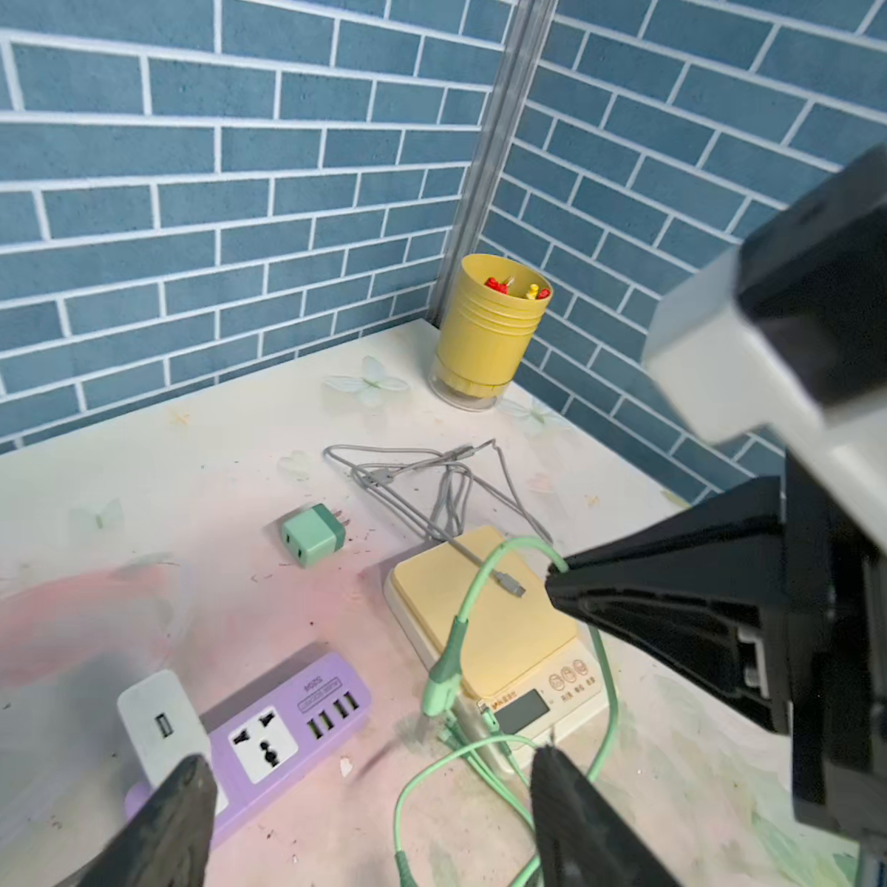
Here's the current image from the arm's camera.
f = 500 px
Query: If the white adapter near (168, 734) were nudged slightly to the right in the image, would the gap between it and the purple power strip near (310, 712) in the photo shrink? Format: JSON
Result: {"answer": "yes"}
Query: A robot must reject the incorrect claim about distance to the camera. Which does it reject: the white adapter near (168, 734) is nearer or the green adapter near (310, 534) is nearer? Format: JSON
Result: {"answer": "the green adapter is nearer"}
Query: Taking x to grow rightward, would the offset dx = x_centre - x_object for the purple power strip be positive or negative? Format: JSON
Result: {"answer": "positive"}
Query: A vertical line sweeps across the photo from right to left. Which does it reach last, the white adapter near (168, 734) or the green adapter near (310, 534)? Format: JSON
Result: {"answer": "the white adapter"}
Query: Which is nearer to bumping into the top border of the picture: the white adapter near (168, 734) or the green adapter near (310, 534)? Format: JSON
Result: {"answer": "the green adapter"}
